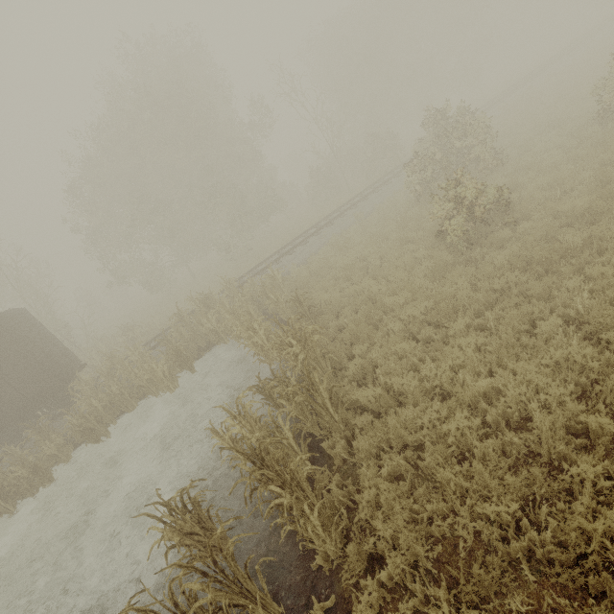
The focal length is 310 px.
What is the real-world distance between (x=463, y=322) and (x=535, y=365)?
185 centimetres

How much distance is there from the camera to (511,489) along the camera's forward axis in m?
3.68

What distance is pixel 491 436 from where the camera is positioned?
476 cm

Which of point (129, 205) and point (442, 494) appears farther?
point (129, 205)

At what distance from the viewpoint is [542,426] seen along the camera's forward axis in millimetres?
4316

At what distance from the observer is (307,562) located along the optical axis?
15.4 feet

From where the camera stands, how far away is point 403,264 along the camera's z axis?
10273 mm

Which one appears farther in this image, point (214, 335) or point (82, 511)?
point (214, 335)

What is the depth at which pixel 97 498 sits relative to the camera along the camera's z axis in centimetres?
912

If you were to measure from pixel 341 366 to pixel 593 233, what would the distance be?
6.32m

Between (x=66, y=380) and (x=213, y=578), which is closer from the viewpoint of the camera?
(x=213, y=578)

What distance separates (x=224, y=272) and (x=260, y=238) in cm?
580

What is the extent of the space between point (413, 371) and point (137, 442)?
31.5ft

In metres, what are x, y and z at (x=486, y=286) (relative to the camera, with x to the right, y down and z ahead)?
(4.24, -0.49, 7.23)

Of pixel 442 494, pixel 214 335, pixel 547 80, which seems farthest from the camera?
pixel 547 80

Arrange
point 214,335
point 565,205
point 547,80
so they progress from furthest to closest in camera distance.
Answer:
point 547,80 > point 214,335 > point 565,205

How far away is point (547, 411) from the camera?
446 centimetres

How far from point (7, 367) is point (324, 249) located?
14407 millimetres

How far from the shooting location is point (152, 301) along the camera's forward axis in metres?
30.3

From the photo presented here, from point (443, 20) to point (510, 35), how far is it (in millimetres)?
16067

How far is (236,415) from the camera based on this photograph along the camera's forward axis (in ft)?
20.9

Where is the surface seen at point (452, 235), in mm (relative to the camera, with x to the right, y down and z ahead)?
(4305, -2117, 9094)
